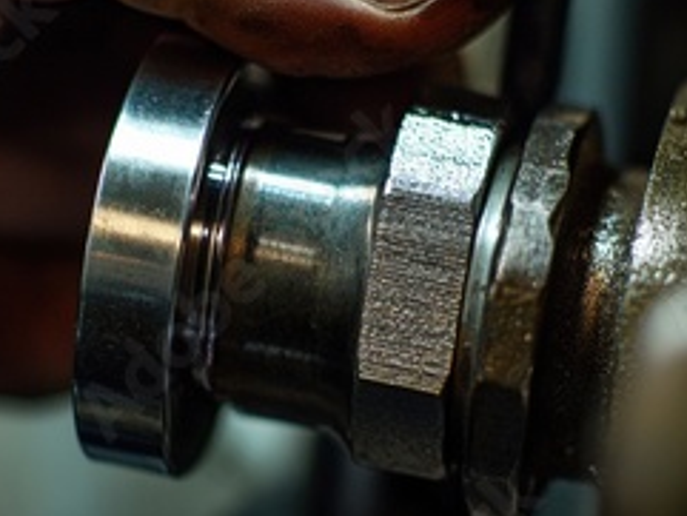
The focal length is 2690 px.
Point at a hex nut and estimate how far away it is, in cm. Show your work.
Position in the image: (417, 289)
Edges: (389, 468), (448, 109)
Apparent span = sqrt((448 - 389)^2 + (468 - 109)^2) = 364 px
True span ≈ 3.3 cm
Depth = focal length * true span / apparent span = 2690 * 3.3 / 364 = 24.4 cm
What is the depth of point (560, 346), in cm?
24.2
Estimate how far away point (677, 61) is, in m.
0.339
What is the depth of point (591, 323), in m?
0.242
